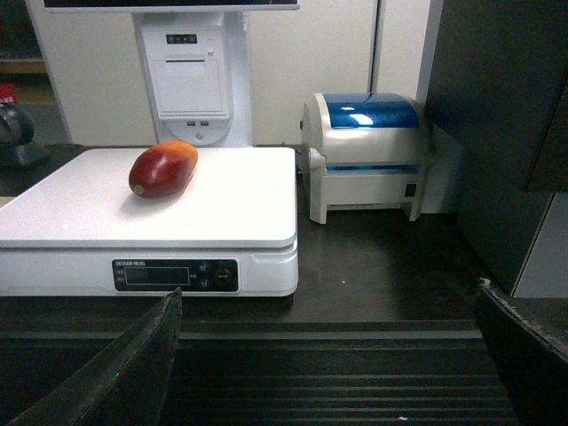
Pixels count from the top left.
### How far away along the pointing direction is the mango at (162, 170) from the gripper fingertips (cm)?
approx. 30.6 centimetres

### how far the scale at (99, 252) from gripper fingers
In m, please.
approx. 0.337 metres

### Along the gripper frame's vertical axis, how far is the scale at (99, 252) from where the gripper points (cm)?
down by 14.3 centimetres

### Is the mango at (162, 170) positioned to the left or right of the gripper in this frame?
left

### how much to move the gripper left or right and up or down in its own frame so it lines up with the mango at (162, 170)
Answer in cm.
left by 16.1 centimetres; down by 8.7 centimetres

